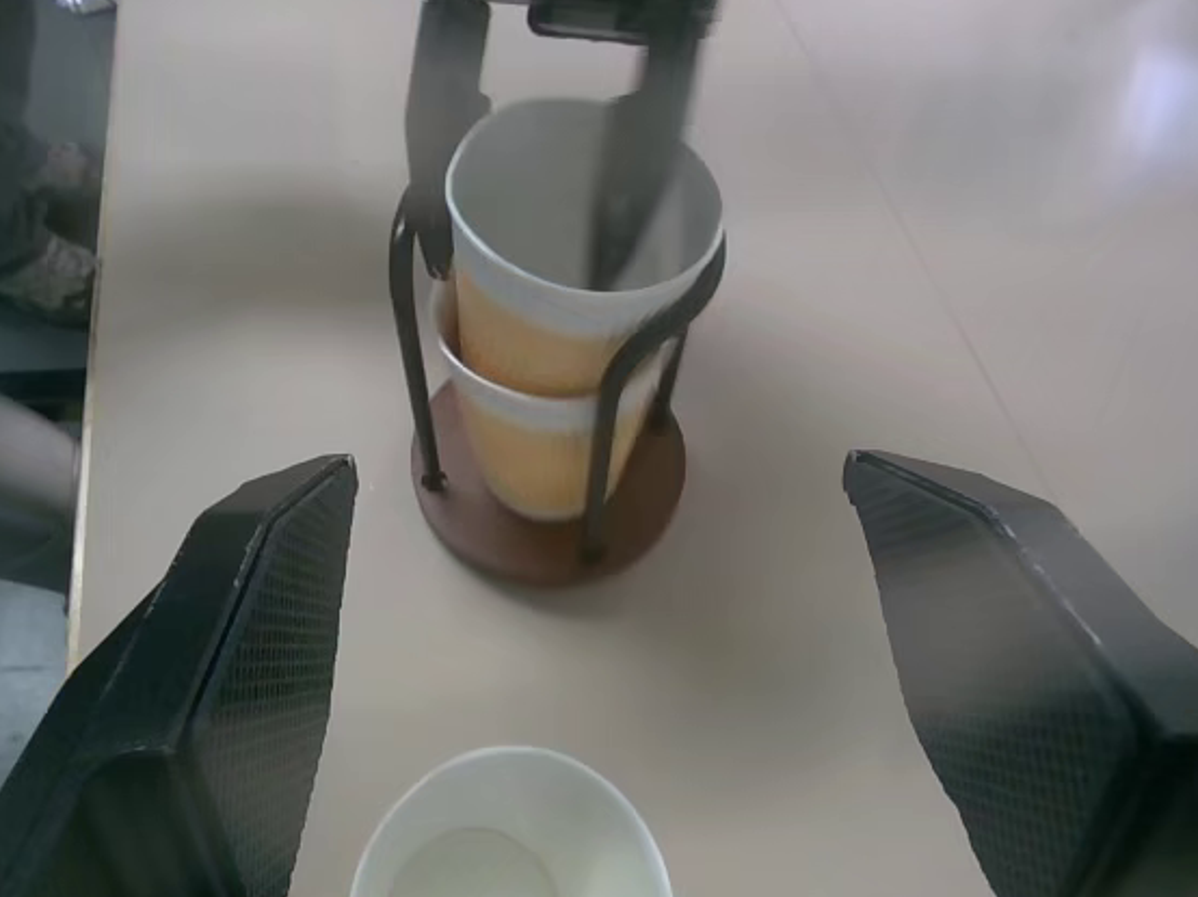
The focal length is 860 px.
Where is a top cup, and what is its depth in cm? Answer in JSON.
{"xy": [543, 336], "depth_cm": 21.6}
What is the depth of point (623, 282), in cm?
21.3
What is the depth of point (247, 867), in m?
0.066
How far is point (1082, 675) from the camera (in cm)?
6.2
